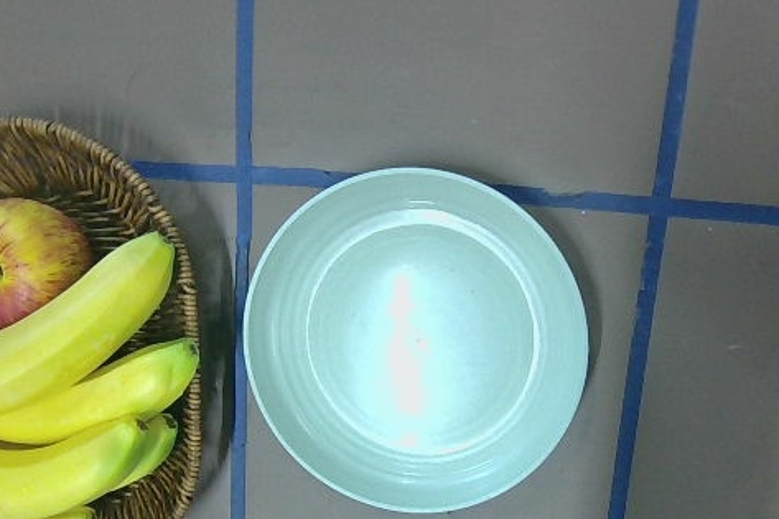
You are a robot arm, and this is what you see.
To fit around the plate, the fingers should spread 19.4 cm.
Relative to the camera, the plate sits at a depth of 44.9 cm.
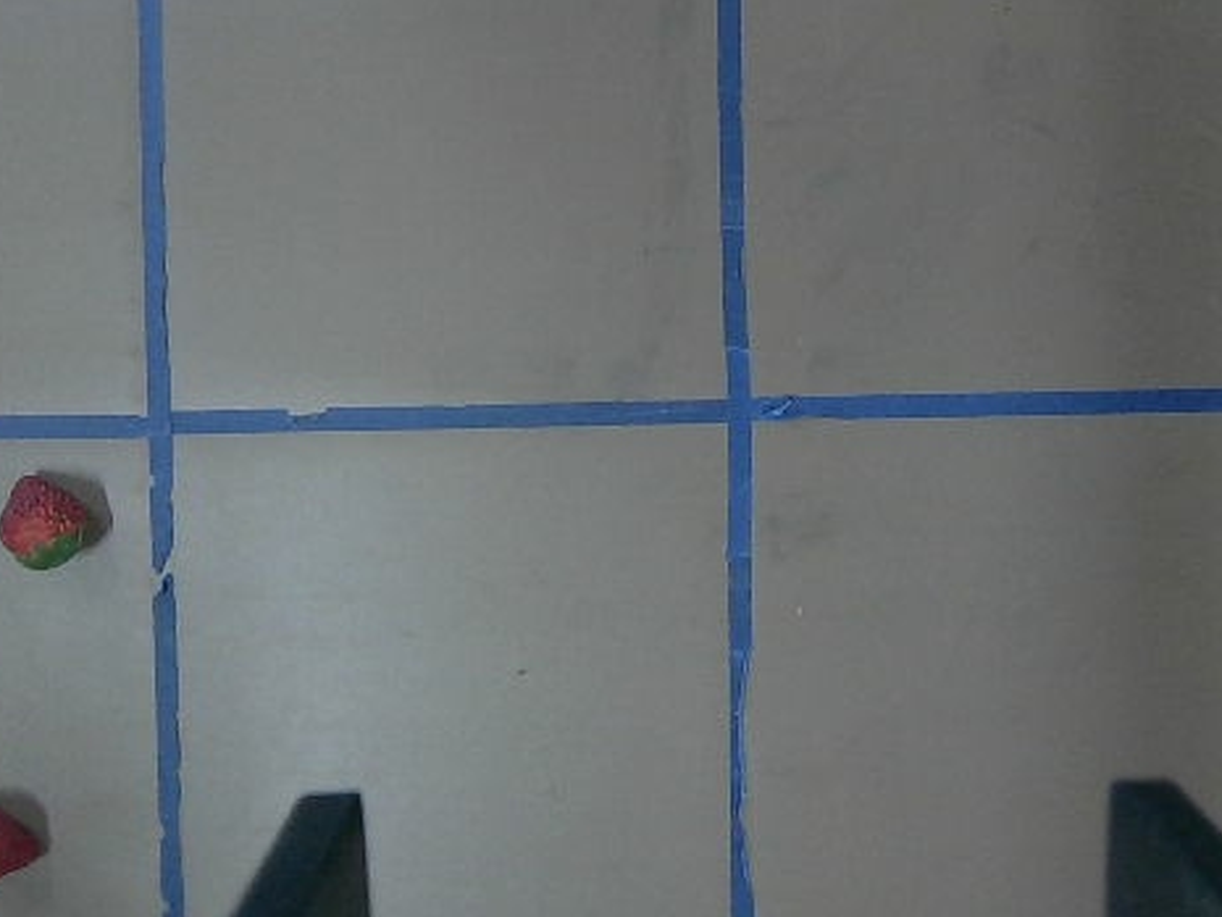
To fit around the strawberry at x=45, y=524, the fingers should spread 3.3 cm.
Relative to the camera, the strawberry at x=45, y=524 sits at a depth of 48.7 cm.
